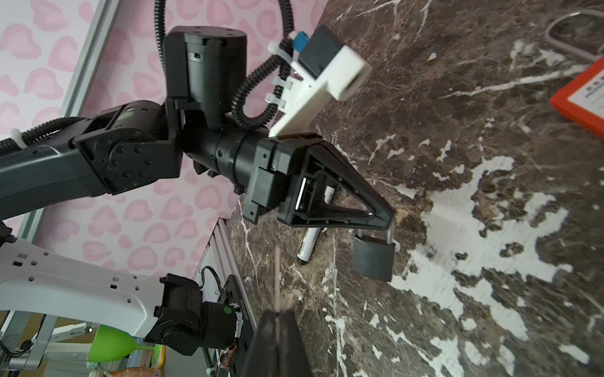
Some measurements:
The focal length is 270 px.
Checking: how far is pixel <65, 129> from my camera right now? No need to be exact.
about 0.24 m
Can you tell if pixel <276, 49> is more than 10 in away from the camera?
no
